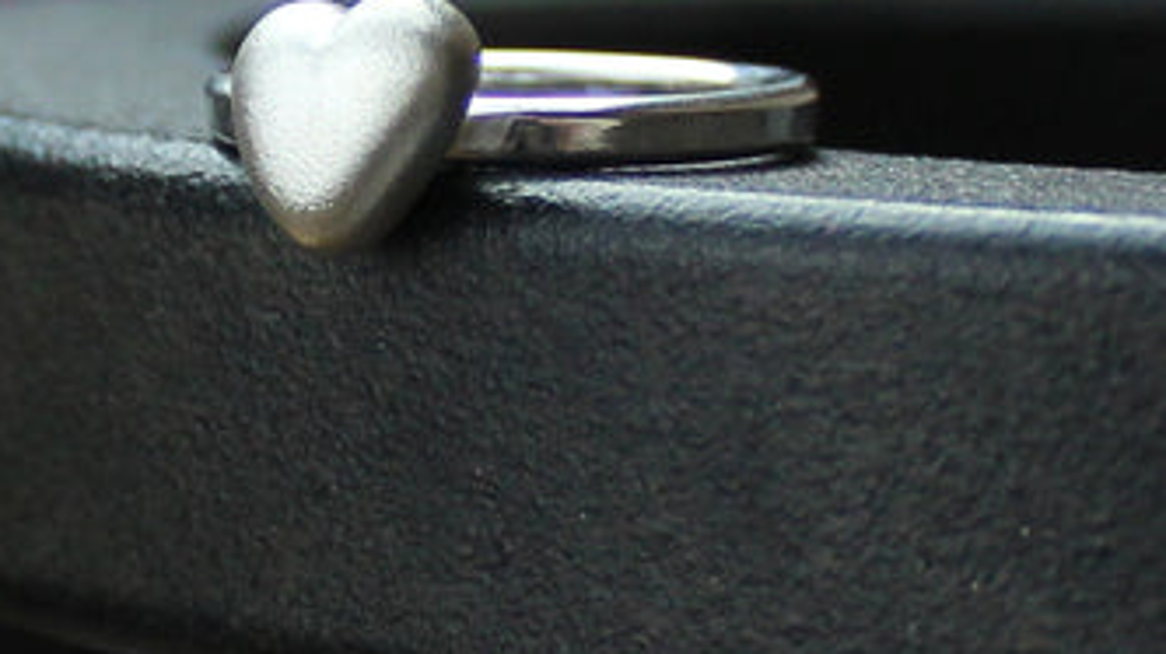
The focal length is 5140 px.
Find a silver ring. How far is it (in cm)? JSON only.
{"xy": [467, 106], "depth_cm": 16.9}
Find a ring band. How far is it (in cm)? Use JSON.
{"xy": [614, 106], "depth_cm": 17.2}
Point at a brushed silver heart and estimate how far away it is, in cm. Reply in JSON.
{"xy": [351, 110], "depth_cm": 16.7}
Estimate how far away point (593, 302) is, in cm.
16.6
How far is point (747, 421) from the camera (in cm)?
16.4
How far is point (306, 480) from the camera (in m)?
0.172
